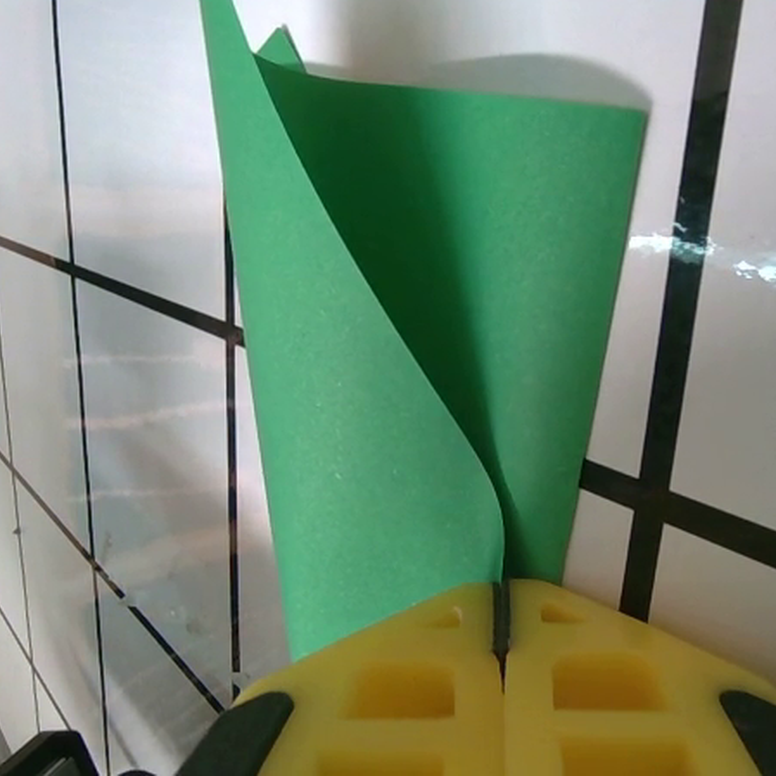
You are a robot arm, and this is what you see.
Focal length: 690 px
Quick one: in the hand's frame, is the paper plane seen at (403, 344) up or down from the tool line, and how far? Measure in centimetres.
The up/down offset of the paper plane seen at (403, 344) from the tool axis, in the gripper's frame, is 3.5 cm up.
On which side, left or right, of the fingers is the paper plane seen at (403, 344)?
To center on the paper plane seen at (403, 344), the arm must translate left.
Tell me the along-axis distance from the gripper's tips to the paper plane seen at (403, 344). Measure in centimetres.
The approach-axis offset between the TCP and the paper plane seen at (403, 344) is 1.4 cm.
